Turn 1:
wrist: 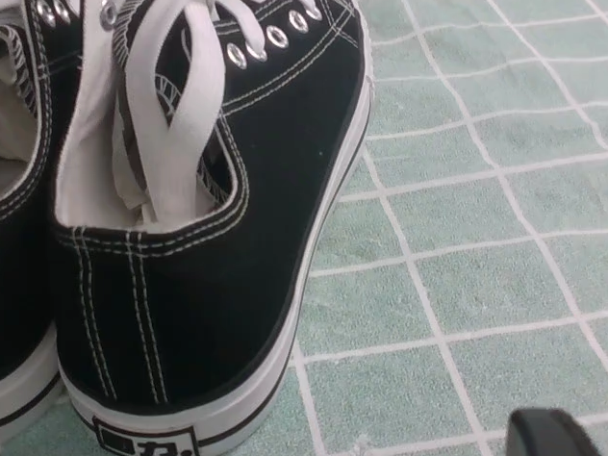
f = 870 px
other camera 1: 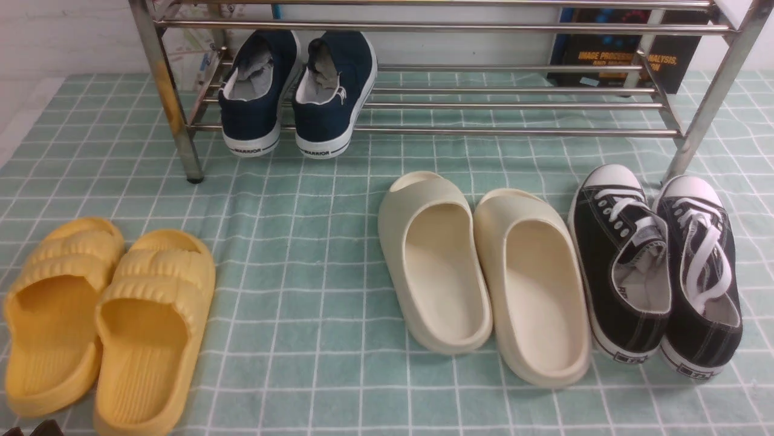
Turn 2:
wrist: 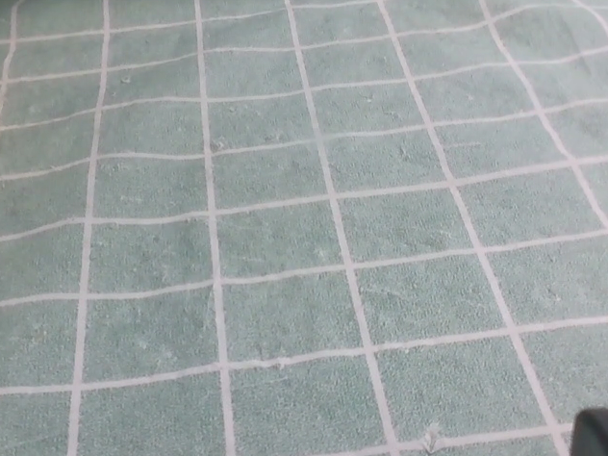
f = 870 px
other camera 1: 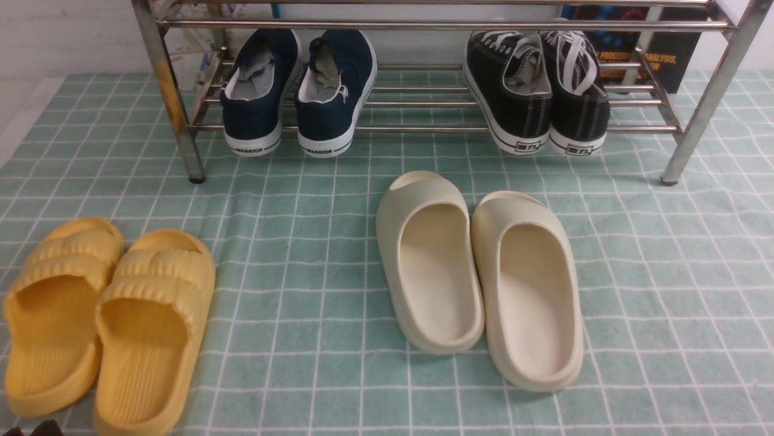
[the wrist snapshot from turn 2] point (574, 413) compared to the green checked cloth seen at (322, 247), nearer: point (574, 413)
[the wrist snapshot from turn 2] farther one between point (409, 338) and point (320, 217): point (320, 217)
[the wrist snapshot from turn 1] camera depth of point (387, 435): 258 mm
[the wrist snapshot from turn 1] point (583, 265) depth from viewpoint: 311 mm
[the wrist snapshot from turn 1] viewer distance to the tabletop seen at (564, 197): 339 mm
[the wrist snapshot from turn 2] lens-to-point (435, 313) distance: 293 mm
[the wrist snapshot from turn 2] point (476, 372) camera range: 274 mm
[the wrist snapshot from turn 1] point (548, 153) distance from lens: 361 mm
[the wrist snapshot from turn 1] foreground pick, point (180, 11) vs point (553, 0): point (180, 11)
